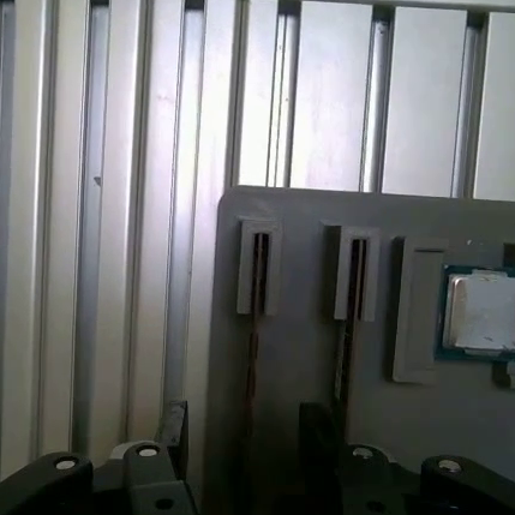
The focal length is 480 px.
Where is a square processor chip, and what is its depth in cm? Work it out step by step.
Pixel: (485, 300)
Edges: (482, 358), (489, 269)
Apparent size = √((489 − 482)² + (358 − 269)²) = 89 px
Physical size ≈ 3.5 cm
Depth = focal length × physical size ÷ apparent size = 480 × 3.5 ÷ 89 = 18.9 cm
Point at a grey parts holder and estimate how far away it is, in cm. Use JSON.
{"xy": [357, 261], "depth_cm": 18.1}
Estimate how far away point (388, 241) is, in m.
0.19
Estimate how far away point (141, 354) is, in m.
0.20
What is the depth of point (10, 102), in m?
0.20
